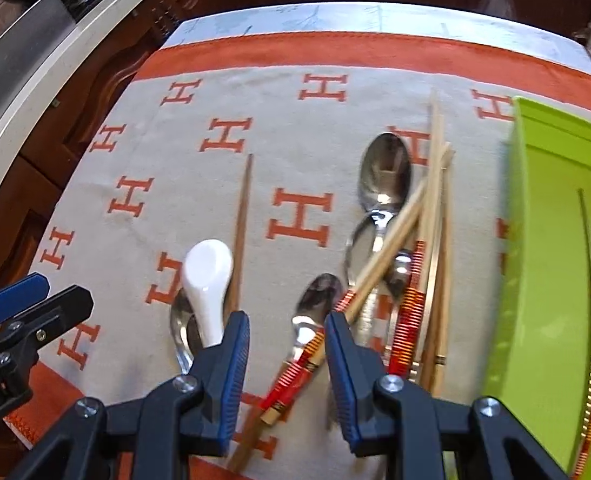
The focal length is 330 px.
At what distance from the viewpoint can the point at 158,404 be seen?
0.227 feet

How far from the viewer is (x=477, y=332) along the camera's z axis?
18.9 centimetres

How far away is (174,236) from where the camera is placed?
26.6 centimetres

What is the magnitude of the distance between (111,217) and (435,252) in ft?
0.95

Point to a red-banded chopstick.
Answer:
[293, 379]

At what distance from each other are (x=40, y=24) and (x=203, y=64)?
0.30 meters

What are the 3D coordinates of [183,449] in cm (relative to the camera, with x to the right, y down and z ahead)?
(-2.5, 4.8, 6.1)

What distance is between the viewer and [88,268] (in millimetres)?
273

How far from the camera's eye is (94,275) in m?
0.27

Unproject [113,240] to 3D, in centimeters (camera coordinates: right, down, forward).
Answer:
(-17.2, 0.1, 27.9)

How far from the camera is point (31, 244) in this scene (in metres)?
0.36

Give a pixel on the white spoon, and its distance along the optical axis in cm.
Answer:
(207,279), 22.2 cm

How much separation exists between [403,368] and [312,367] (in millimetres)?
56

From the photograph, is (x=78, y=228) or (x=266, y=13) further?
(x=266, y=13)

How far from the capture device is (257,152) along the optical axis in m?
0.29

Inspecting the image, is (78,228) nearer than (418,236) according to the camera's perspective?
No

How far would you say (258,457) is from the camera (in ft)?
0.60

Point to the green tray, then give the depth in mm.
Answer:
[550,241], 199 mm

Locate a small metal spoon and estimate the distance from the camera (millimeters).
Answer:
[318, 306], 211 millimeters

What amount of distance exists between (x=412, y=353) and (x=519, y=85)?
0.30m

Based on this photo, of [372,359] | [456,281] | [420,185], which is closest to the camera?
[372,359]
